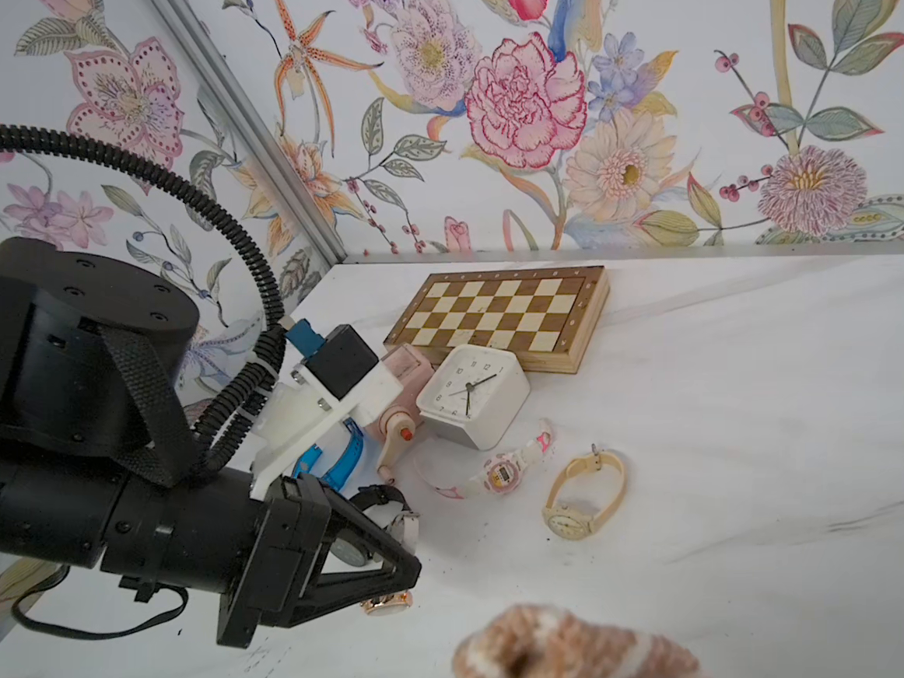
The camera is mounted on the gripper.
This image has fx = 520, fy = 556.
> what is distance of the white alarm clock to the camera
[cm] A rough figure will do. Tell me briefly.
49 cm or so.
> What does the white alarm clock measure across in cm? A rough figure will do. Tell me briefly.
My estimate is 9 cm.
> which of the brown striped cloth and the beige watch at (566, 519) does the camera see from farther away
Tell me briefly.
It would be the beige watch.
